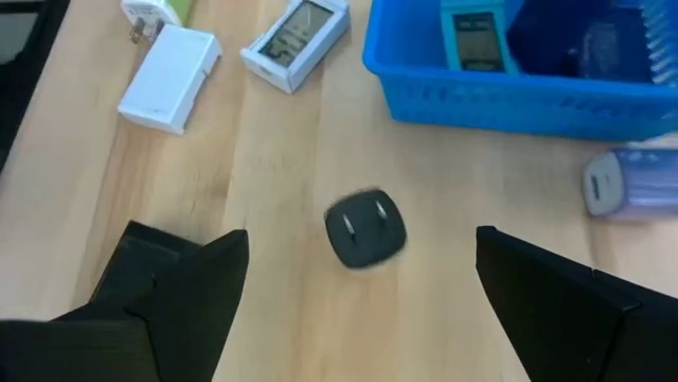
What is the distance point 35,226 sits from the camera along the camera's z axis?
0.189 metres

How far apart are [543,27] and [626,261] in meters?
0.119

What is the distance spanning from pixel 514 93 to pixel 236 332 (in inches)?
6.48

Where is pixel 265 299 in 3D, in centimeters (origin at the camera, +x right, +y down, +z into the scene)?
(-3.6, 5.6, 17.1)

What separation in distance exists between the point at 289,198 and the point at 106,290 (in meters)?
0.096

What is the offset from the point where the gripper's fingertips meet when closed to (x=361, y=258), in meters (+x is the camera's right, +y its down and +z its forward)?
(-0.001, 0.010, 0.028)

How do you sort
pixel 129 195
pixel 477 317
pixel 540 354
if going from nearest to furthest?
1. pixel 540 354
2. pixel 477 317
3. pixel 129 195

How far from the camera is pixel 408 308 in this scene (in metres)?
0.163

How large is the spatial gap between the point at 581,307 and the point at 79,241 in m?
0.220

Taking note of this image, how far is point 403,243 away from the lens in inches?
5.47

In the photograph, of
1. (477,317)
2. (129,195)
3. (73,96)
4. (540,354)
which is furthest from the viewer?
(73,96)

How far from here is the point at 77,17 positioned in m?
0.237

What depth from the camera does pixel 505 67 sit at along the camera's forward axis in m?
0.177

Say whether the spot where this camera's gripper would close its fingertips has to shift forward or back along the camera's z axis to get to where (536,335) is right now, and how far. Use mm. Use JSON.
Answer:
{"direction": "back", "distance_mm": 29}

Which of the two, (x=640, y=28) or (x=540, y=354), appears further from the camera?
(x=640, y=28)

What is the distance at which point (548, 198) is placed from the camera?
0.169 m

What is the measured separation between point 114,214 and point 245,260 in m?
0.126

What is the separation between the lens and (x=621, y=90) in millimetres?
123

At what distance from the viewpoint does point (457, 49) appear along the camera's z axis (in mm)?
185

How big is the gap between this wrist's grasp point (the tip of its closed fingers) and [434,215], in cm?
7.4

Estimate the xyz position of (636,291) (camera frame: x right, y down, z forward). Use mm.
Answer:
(57, 20, 65)

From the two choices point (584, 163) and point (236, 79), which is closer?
point (584, 163)

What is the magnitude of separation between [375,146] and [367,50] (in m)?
0.060

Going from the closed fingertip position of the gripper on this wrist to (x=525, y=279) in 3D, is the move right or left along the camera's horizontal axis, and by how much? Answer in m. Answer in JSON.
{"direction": "right", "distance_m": 0.035}

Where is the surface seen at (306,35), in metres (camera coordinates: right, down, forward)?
(-0.018, -0.087, 0.197)

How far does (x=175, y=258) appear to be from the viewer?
0.164 meters

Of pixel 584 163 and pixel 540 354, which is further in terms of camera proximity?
pixel 584 163
